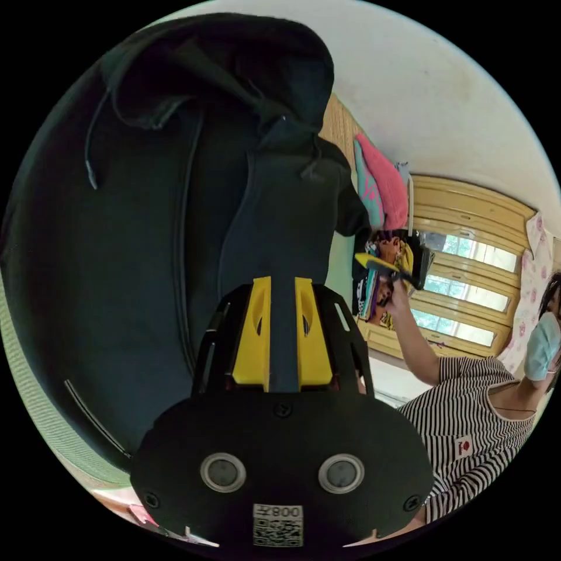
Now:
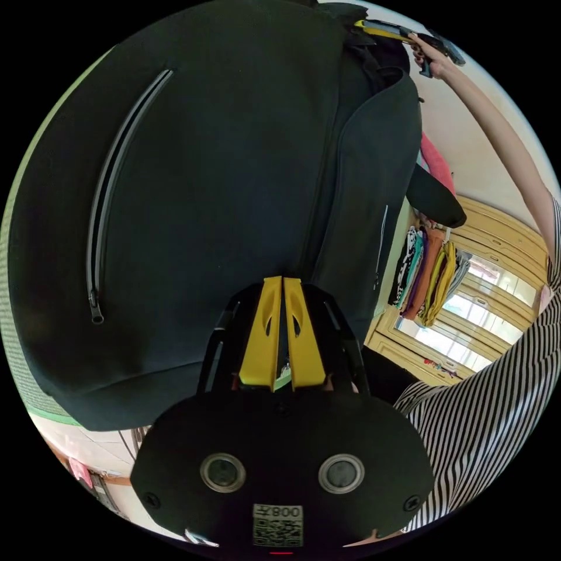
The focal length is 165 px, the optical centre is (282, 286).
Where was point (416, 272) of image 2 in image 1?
[374, 284]
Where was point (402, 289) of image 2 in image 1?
[363, 301]
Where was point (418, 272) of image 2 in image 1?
[376, 284]
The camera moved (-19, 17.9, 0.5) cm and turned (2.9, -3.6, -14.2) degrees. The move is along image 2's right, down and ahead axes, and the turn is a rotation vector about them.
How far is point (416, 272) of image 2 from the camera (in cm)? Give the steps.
Match in image 1: (374, 284)
Lens distortion: too large to triangulate
Depth ≈ 58.9 cm
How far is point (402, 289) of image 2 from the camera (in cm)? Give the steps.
Match in image 1: (363, 301)
Lens distortion: too large to triangulate
Depth ≈ 64.0 cm
